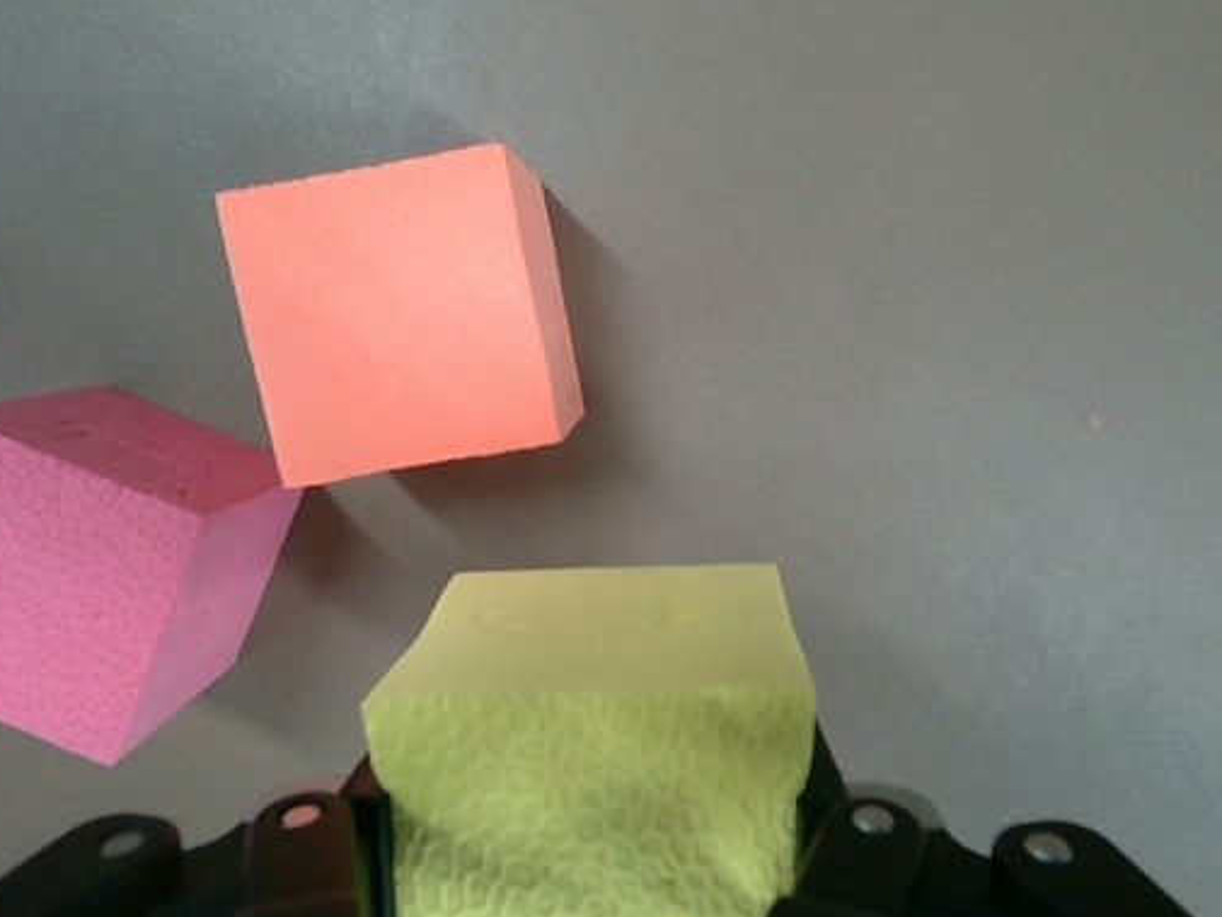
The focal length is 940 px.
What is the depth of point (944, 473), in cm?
25.3
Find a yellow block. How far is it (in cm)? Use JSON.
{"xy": [591, 777], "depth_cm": 12.2}
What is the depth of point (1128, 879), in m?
0.102
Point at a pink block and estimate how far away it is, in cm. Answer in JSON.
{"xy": [83, 560], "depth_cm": 19.5}
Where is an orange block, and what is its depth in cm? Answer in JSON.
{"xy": [400, 313], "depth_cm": 19.1}
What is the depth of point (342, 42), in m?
0.243
